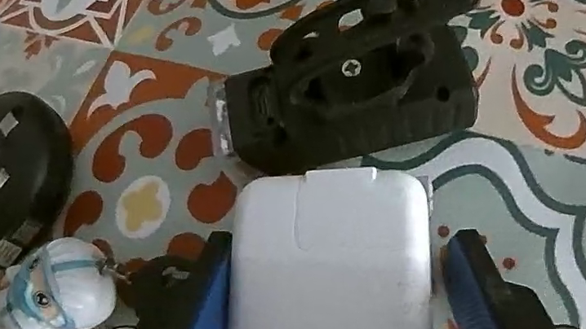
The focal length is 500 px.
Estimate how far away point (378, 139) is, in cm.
13.2
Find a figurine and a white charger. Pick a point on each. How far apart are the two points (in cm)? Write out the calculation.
Figurine: at (60, 291), depth ≈ 10.9 cm
White charger: at (328, 250), depth ≈ 9.7 cm
Gap across the image ≈ 7.2 cm
Depth gap = 10.9 − 9.7 = 1.2 cm
Distance = √(gap across the image² + depth gap²) = √(7.2² + 1.2²) = 7.3 cm
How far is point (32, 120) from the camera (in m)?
0.138
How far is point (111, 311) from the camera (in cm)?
12.3
